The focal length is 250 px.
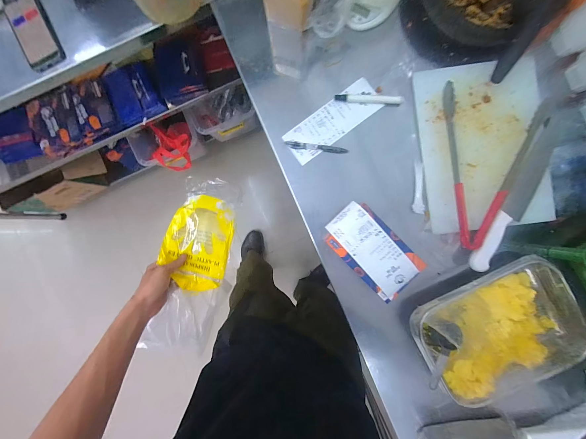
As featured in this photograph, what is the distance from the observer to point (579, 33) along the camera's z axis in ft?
1.656

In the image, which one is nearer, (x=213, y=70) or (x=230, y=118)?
(x=213, y=70)

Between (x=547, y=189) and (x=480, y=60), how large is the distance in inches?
11.69

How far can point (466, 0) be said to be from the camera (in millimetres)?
494

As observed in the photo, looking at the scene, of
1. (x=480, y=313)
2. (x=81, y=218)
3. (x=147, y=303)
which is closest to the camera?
(x=147, y=303)

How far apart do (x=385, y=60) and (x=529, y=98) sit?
31.1 centimetres

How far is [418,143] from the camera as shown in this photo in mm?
542

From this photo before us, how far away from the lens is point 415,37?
0.557m

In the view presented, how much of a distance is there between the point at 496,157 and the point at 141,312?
750 millimetres

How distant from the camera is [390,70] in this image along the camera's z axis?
575mm

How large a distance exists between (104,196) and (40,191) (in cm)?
50.7

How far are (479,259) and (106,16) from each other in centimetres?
104.9

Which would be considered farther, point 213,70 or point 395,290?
point 213,70

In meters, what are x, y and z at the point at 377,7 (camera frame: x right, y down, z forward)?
(0.180, -0.452, 0.529)

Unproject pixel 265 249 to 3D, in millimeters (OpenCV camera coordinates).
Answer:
(-161, 172, 1432)

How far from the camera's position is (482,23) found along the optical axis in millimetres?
490

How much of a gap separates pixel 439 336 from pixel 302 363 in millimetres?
275

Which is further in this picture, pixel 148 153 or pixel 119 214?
pixel 119 214

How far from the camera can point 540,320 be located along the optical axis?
1.638 feet

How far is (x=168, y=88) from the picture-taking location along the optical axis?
3.140ft

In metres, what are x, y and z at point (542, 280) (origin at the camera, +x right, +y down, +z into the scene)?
(0.509, 0.124, 0.507)

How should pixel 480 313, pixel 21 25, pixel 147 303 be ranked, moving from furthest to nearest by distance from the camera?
pixel 21 25, pixel 480 313, pixel 147 303

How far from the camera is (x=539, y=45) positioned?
51.1 centimetres
